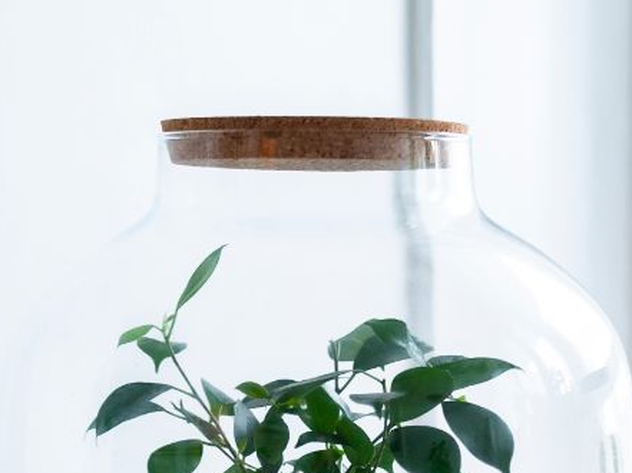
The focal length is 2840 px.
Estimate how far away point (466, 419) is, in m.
1.311
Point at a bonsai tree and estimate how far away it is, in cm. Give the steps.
Location: (313, 450)
Edge pixels: (89, 429), (513, 440)
Size in pixels = √((513 - 89)² + (440 - 429)²) = 424 px
Real size ≈ 19.5 cm
Distance from the camera = focal length · real size / size in pixels = 2840 · 19.5 / 424 = 130.6 cm
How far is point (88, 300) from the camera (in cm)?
136.5
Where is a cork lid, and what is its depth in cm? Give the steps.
Location: (311, 142)
Edge pixels: (166, 142), (466, 139)
Size in pixels = √((466 - 166)² + (142 - 139)²) = 300 px
Real size ≈ 14.1 cm
Distance from the camera = focal length · real size / size in pixels = 2840 · 14.1 / 300 = 133.5 cm
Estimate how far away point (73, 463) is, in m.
1.343
